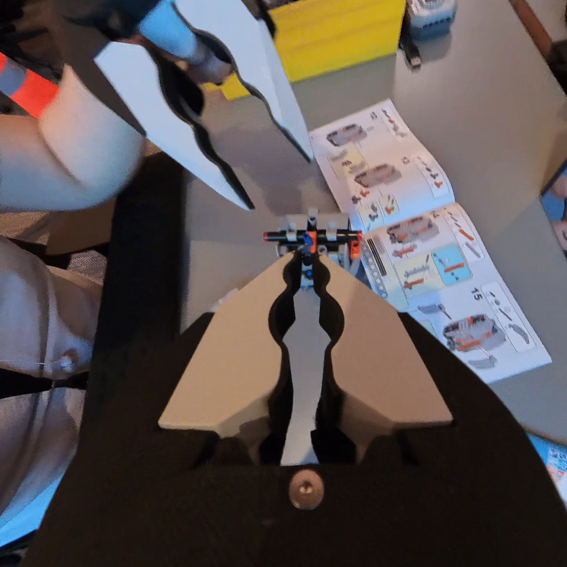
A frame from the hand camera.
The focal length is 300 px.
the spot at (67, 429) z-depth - 37.7cm
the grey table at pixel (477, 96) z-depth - 36.3cm
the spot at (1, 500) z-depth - 33.4cm
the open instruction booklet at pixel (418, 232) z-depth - 31.4cm
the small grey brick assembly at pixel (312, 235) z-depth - 22.9cm
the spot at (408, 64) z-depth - 41.2cm
